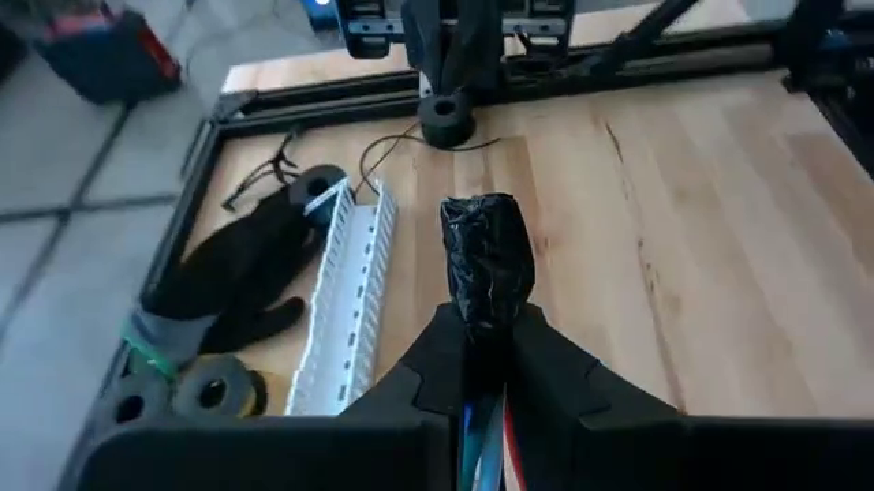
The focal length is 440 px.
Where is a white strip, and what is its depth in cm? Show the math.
Position in the image: (332, 381)
Edges: (313, 295), (380, 307)
Size in the image = sqrt((380 - 313)^2 + (307 - 295)^2) = 68 px
Real size ≈ 6.2 cm
Depth = focal length * real size / size in the image = 440 * 6.2 / 68 = 40.1 cm
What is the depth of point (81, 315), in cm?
150.8
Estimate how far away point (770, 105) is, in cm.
50.7
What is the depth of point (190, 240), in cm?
50.4
